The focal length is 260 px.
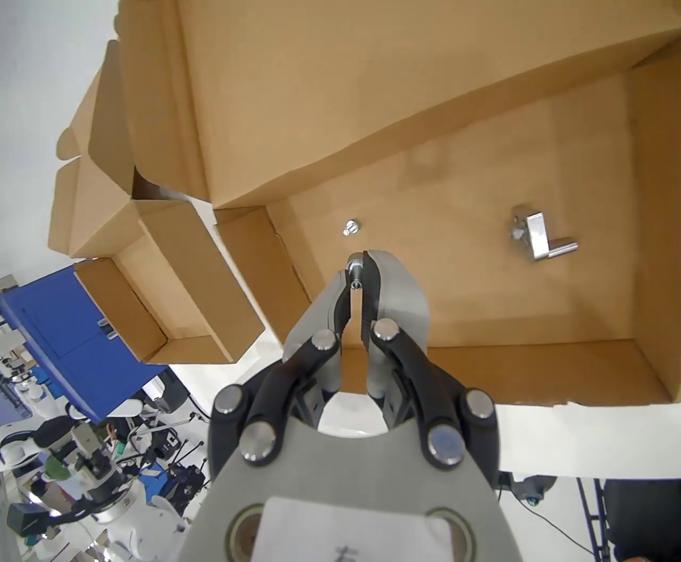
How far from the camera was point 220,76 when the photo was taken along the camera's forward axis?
7.45 inches

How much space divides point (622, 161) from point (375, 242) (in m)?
0.180

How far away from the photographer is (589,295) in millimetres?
198

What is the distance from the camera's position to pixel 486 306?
233mm

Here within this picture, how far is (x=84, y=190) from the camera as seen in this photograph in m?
0.360

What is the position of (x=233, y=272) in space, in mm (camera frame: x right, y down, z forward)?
(-165, 5, 350)

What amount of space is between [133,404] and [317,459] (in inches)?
84.33

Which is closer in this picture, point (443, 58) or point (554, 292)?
point (443, 58)

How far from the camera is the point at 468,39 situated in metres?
0.116

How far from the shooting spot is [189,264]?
0.301 m

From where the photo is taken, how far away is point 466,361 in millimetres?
244

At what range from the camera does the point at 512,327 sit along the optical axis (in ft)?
0.765

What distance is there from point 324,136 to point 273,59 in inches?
2.77

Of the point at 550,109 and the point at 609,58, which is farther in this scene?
the point at 550,109

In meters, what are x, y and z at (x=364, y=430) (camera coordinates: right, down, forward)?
(0.021, 0.262, 0.407)

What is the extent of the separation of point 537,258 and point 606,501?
0.997 m

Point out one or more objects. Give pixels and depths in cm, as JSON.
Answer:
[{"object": "loose silver stud", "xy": [351, 227], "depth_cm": 23.3}, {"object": "L-shaped silver metal bracket", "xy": [540, 241], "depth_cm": 17.5}, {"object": "small silver metal pin", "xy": [356, 270], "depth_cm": 12.7}]

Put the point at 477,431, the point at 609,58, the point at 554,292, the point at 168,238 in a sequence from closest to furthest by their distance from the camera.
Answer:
the point at 477,431 < the point at 609,58 < the point at 554,292 < the point at 168,238
